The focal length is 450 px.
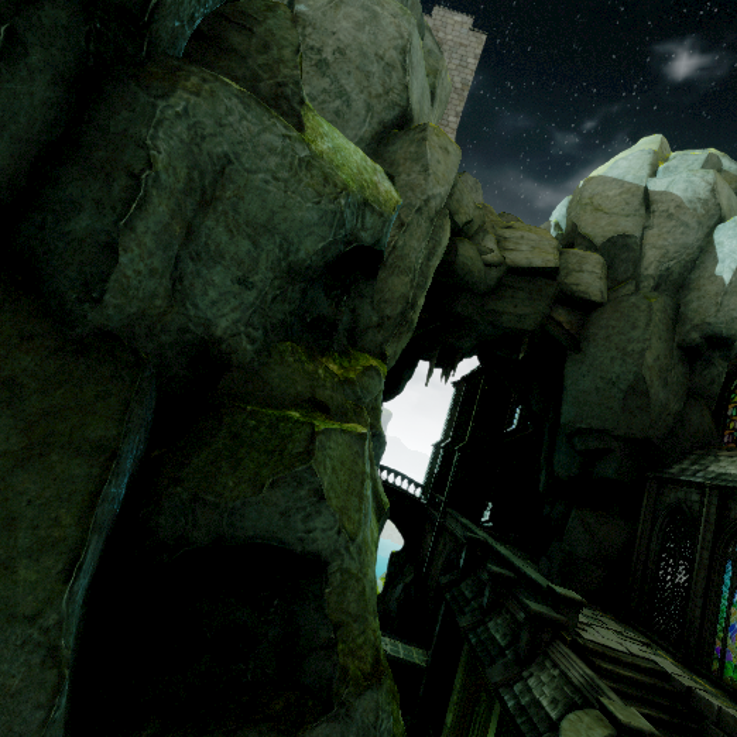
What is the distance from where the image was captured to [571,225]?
2346 centimetres

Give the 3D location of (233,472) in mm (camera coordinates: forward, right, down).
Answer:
(4005, -1168, 881)

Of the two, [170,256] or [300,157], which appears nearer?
[170,256]

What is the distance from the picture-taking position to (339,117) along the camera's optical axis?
9.36 meters

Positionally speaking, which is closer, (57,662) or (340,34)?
(57,662)

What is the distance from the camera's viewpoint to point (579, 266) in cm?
2063

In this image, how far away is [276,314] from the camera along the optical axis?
535 centimetres

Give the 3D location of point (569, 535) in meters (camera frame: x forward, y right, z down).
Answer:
(20.34, 8.83, 7.24)

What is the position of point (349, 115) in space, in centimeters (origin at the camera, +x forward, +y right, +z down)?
(945, -42, -554)

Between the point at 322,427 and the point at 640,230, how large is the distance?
879 inches

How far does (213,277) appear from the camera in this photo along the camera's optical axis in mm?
4709

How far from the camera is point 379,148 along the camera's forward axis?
9921 millimetres

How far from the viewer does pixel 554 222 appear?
3340 cm

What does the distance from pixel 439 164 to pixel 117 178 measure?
24.5 ft

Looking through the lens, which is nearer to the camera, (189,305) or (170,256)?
(170,256)

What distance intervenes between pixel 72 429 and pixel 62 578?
1002 mm

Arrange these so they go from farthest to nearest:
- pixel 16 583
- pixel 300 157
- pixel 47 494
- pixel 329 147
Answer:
pixel 329 147 → pixel 300 157 → pixel 47 494 → pixel 16 583

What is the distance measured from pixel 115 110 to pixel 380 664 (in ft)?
17.7

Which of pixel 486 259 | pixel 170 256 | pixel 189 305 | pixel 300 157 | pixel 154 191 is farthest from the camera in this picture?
pixel 486 259

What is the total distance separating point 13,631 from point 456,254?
57.8 feet

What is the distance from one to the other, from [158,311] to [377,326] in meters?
3.87

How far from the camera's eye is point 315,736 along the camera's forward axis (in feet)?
11.6

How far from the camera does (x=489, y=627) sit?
1762cm
